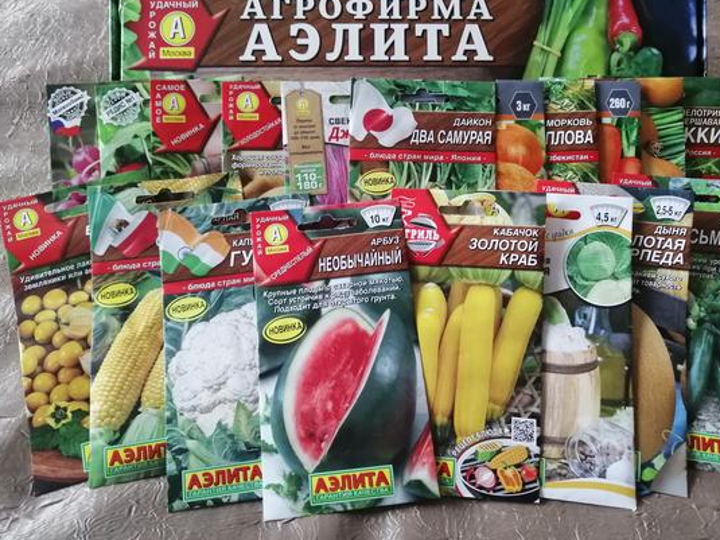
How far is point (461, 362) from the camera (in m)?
0.325
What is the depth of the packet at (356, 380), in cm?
32.4
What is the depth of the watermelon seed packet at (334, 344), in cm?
32.4
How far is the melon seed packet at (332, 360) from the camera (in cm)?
32.4
